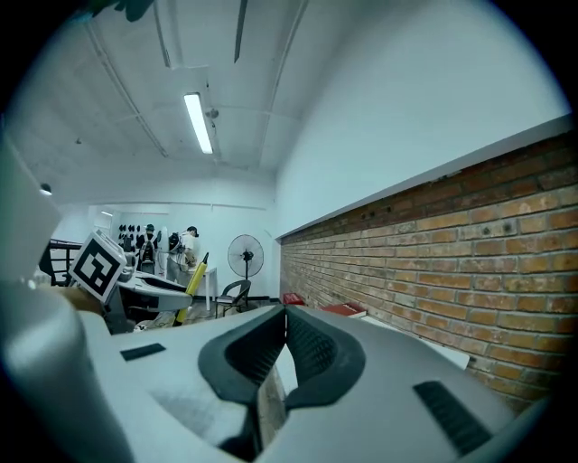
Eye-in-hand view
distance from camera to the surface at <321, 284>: 124.0 centimetres
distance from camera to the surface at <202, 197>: 266.3 centimetres
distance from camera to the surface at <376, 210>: 72.0 centimetres
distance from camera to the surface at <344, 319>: 8.4 centimetres
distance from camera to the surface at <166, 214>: 239.2 centimetres
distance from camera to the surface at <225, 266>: 260.5 centimetres
